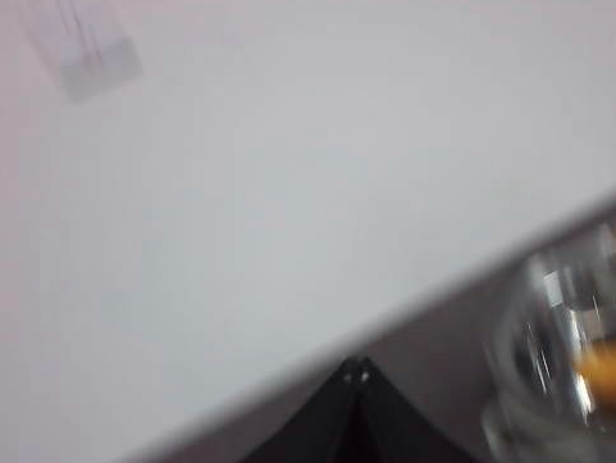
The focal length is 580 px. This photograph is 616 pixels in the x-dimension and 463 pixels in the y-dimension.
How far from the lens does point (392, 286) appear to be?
32.53 inches

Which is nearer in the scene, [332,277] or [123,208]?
[123,208]

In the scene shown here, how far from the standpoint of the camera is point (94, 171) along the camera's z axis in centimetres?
71.2

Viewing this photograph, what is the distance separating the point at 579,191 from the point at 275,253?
0.480m

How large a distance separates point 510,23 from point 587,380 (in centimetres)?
53.6

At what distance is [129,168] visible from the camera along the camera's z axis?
0.720 meters

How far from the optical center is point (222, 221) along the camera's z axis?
0.754m

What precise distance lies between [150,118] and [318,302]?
31.7 centimetres

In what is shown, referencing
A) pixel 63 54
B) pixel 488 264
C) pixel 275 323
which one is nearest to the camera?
pixel 63 54

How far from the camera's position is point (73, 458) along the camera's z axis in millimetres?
761

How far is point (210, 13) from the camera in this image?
714mm

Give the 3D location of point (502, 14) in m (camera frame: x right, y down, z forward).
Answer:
(0.266, -0.296, 0.795)

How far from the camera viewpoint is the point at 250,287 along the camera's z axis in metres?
0.776

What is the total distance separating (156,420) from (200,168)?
33.5 cm

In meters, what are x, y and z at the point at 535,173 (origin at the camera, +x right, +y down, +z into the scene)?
(0.340, -0.086, 0.850)

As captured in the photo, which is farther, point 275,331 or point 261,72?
point 275,331

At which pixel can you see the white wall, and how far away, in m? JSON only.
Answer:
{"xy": [323, 121], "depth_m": 0.763}

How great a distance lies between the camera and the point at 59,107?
694 millimetres
